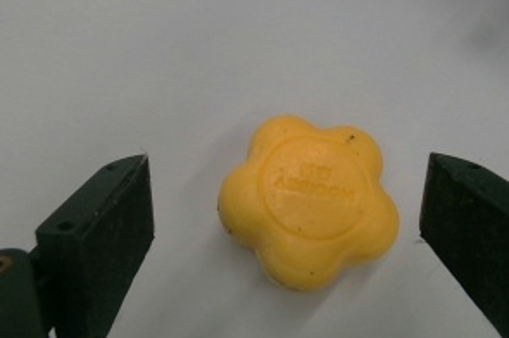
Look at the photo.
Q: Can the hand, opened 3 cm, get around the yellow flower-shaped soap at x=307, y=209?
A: No
